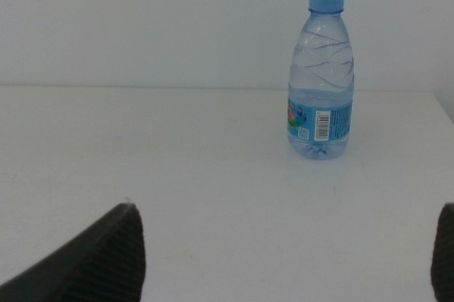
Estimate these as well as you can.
Query: Left or right: which way must the jaws travel to line up with the blue cap?
Result: right
Query: how far ahead of the gripper tips is the blue cap along its axis
Give it in millimetres. A rough figure will do. Say it as you would aloud.
Result: three hundred thirty-four millimetres
